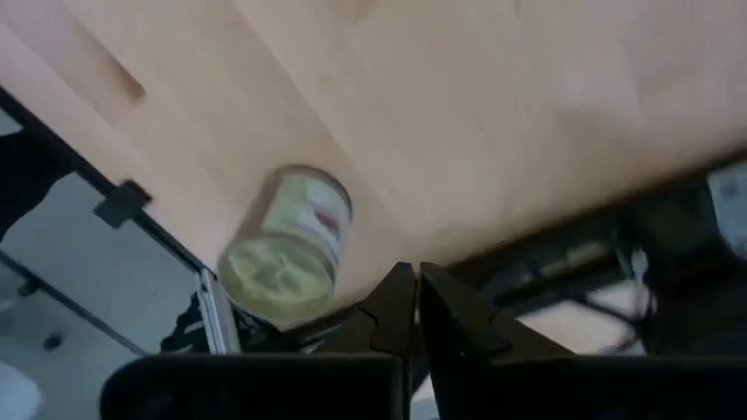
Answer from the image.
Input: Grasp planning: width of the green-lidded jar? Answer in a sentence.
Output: It's about 6.6 cm across.
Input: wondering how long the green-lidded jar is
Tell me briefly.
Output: 11.7 cm end to end.
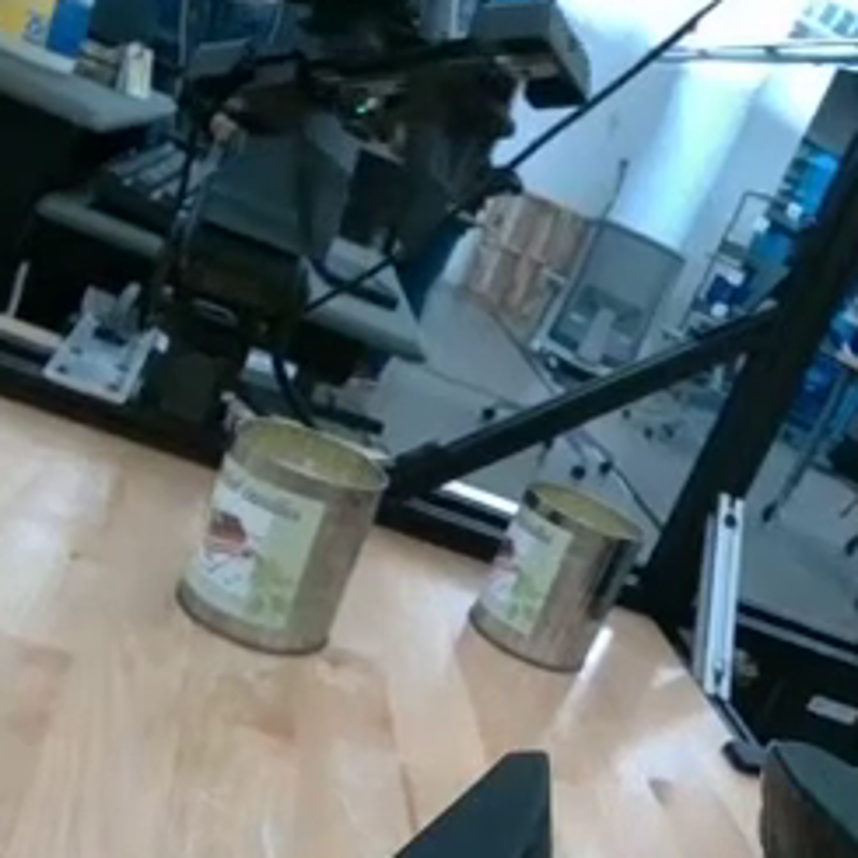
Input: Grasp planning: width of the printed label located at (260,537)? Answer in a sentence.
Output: It's about 4.9 cm across.
